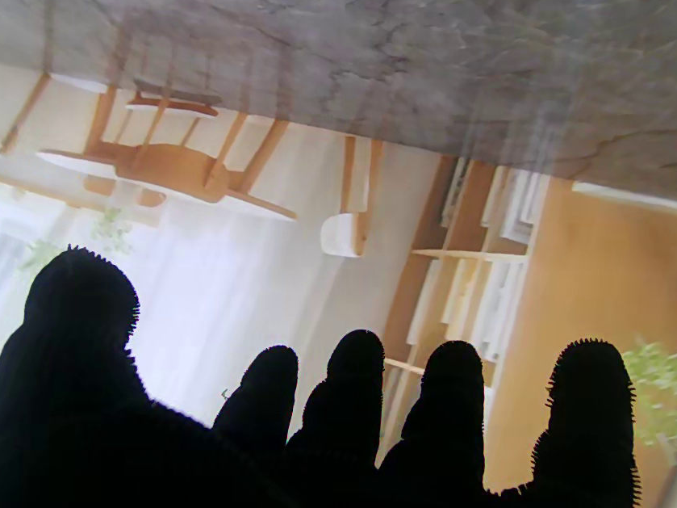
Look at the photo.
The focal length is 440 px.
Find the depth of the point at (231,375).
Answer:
It's about 446 mm away.
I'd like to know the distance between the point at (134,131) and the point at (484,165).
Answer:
approx 446 mm
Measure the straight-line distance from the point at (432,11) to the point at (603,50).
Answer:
That's roughly 86 mm.
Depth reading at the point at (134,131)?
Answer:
It's about 579 mm away.
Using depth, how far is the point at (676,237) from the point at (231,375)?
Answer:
It comes to 442 mm.
